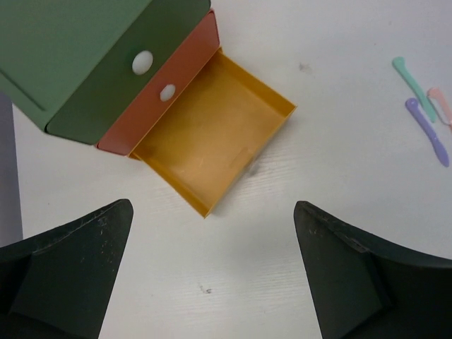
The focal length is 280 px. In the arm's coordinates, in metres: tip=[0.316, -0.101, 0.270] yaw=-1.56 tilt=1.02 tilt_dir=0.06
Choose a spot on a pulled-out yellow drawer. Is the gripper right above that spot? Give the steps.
Pulled-out yellow drawer: at (212, 134)
Going straight down, the gripper lands at: (235, 209)
Offset right in the picture ≈ -0.033 m
Offset up in the picture ≈ 0.110 m
Picture right, in the arm's axes = (cos(yaw), sin(yaw)) = (cos(-1.56), sin(-1.56)) = (0.011, -1.000)
Picture up, in the arm's axes = (-sin(yaw), cos(yaw)) = (1.000, 0.011)
Move = offset right × picture right + offset up × picture up = -0.033 × (0.011, -1.000) + 0.110 × (1.000, 0.011) = (0.110, 0.034) m
New position = tip + move = (0.316, -0.101) + (0.110, 0.034) = (0.426, -0.067) m
Length of the move = √(0.110² + 0.034²) = 0.115 m
Lined up (within 0.02 m)? 0.115 ≥ 0.02, so no
